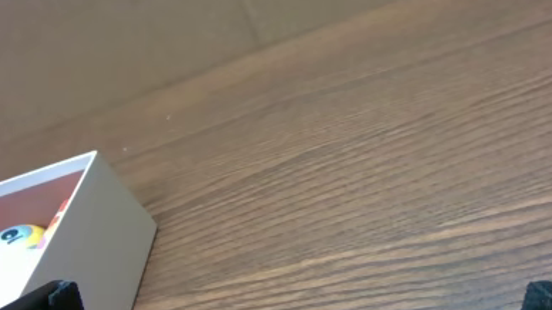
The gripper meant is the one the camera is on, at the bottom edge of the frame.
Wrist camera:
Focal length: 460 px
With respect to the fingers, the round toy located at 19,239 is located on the left.
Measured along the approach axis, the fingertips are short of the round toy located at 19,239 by 23cm.
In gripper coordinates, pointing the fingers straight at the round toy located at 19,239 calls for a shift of 23cm left and 16cm down.
